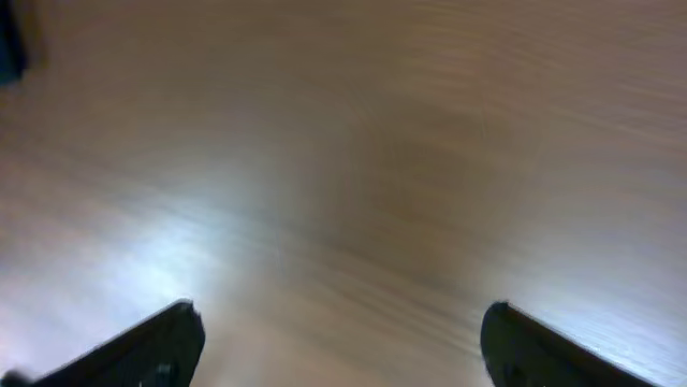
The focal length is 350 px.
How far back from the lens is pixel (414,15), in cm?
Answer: About 21.3 cm.
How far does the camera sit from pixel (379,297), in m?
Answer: 0.265 m from the camera.
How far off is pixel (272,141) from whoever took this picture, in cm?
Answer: That's 26.4 cm.
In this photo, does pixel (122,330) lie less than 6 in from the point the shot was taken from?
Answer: Nope.
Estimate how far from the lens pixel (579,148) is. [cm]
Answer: The camera is 20.1 cm from pixel (579,148).
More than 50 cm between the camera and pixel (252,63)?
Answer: Nope.
